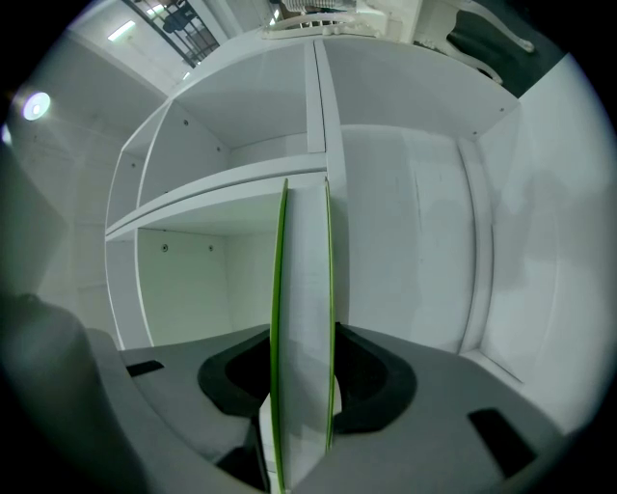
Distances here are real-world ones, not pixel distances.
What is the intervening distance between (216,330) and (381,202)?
0.538m

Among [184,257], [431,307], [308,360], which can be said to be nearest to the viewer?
[308,360]

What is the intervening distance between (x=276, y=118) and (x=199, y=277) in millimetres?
428

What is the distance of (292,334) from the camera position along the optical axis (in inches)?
3.25

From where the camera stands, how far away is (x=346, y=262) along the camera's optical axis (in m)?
0.113

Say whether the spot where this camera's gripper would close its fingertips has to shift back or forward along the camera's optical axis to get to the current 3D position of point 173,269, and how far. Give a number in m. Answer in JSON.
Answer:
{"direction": "forward", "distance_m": 0.119}

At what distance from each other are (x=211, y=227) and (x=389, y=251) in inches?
15.25

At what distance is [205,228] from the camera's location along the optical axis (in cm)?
24.0

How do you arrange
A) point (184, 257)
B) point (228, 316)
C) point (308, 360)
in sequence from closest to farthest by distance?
point (308, 360) → point (184, 257) → point (228, 316)

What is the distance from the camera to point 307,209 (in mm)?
101

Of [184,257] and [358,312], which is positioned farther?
[358,312]

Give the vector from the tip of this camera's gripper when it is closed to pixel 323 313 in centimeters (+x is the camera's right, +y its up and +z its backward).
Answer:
(1.6, 1.3, 2.1)

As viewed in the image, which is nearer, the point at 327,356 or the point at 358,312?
the point at 327,356

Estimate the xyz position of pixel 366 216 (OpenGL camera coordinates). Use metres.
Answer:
(0.140, 0.076, -0.334)

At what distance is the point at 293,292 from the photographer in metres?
0.092

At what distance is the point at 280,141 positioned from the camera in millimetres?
357

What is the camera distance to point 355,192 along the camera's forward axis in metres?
0.337

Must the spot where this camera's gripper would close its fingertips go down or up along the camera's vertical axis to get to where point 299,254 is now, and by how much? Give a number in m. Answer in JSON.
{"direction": "up", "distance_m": 0.049}

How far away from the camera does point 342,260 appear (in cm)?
11.4

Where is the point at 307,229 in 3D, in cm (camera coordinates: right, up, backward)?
(-0.1, 1.3, -9.9)

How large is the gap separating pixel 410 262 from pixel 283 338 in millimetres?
358

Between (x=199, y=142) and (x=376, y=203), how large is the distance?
46.3cm

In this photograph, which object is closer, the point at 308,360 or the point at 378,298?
the point at 308,360

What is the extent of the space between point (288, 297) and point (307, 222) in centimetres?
5.2

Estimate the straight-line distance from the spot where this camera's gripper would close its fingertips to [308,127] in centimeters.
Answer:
16.1

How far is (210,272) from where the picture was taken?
328mm

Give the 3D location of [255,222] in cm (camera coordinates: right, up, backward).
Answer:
(-7.8, 3.8, -20.8)
